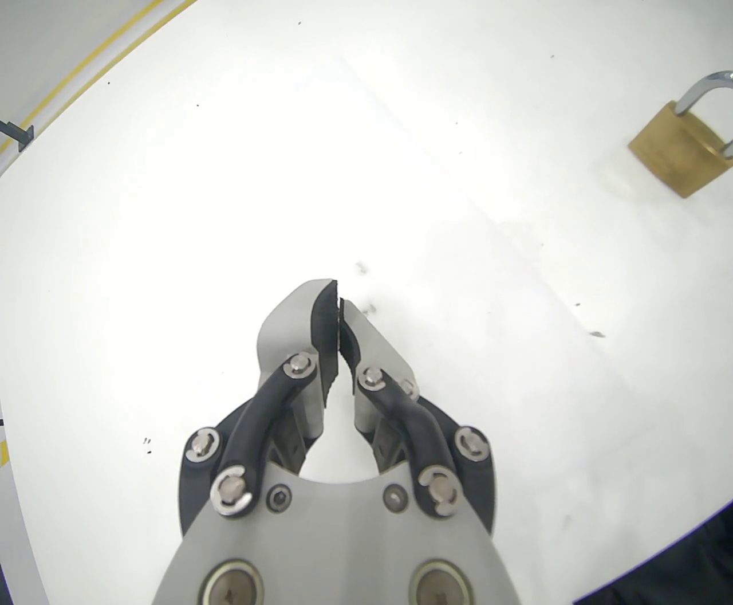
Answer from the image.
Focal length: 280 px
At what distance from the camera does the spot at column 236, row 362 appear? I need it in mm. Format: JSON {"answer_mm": 175}
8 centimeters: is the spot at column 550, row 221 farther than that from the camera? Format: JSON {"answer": true}
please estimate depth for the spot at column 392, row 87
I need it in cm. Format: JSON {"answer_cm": 19.3}
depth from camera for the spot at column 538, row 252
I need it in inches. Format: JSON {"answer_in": 5.9}
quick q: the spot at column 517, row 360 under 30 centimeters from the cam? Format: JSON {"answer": true}
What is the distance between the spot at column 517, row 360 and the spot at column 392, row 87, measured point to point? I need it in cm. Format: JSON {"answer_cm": 20.2}
